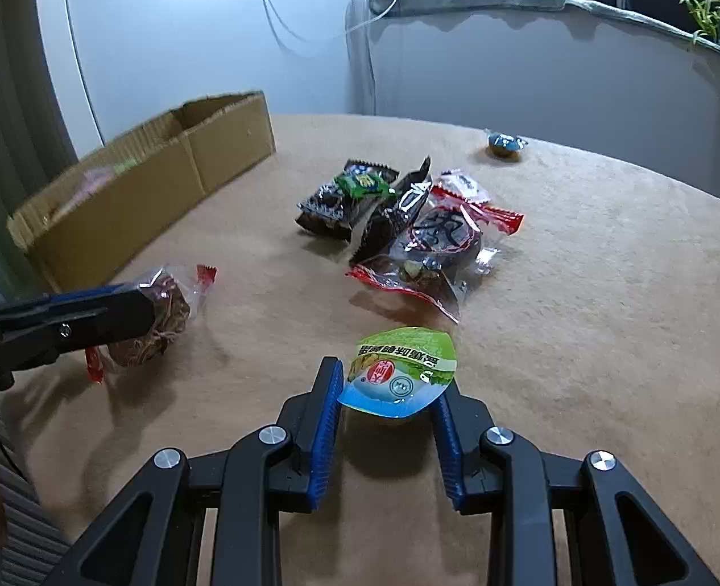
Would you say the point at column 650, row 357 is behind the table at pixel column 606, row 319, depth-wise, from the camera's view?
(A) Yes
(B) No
B
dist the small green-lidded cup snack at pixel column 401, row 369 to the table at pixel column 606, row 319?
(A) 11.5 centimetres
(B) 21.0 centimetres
A
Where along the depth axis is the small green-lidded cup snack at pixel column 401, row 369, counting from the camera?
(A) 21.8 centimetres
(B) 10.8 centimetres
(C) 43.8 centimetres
B
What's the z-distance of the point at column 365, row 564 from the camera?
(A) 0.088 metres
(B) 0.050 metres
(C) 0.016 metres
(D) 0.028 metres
A
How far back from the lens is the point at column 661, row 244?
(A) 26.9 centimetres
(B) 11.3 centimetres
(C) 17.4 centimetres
C
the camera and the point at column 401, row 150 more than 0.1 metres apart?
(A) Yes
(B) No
A
